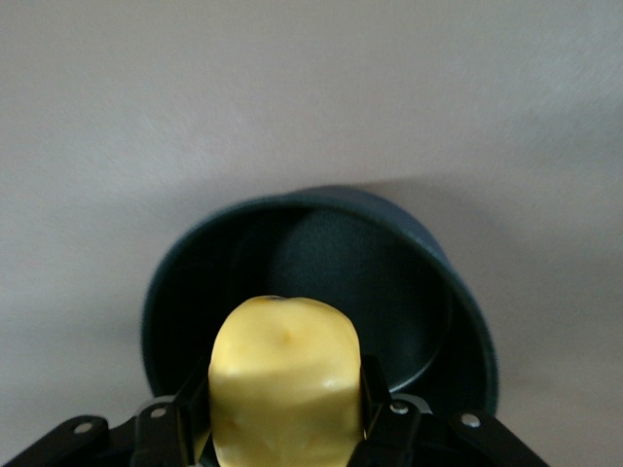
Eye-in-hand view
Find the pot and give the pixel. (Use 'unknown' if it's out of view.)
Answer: (389, 273)
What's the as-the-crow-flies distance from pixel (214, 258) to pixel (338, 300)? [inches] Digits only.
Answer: 3.2
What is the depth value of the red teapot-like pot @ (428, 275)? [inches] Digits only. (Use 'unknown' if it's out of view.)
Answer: unknown
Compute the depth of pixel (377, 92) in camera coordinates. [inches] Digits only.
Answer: 8.5
